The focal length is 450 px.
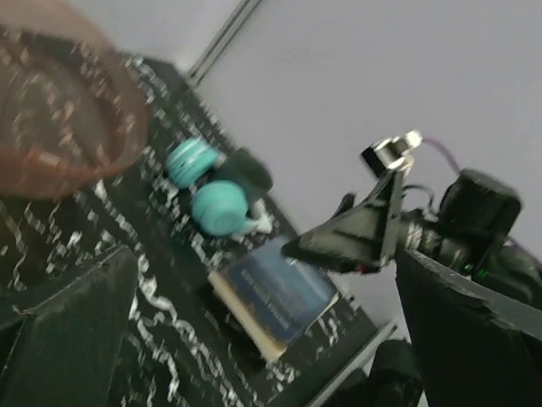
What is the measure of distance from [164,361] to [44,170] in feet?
0.812

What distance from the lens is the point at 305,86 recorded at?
96.0 centimetres

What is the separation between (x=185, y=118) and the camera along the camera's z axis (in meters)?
0.899

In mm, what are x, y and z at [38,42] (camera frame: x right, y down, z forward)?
(-369, -255, 702)

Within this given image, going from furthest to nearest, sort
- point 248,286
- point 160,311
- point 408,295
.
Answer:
point 248,286
point 160,311
point 408,295

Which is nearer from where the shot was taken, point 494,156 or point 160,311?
point 160,311

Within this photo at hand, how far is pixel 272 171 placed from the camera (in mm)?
1029

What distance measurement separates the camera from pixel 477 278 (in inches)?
18.80

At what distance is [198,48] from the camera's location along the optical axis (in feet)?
3.464

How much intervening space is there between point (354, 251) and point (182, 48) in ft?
2.518

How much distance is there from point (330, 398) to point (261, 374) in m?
0.122

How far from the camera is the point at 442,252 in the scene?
1.587 ft

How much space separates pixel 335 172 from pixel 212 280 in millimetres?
430

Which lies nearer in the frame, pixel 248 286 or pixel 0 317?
pixel 0 317

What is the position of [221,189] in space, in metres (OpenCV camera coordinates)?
(-0.075, -0.021, 0.682)

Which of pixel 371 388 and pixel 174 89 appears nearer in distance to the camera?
pixel 371 388

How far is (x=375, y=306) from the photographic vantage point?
3.032 ft

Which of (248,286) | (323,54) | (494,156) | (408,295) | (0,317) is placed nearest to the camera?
(0,317)

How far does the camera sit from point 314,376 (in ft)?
2.182

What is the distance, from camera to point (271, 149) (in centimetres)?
102.4

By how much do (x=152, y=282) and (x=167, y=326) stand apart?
0.062 meters

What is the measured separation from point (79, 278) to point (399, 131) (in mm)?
824

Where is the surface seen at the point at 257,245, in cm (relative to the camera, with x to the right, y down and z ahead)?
(-2.4, 7.3, 78.0)
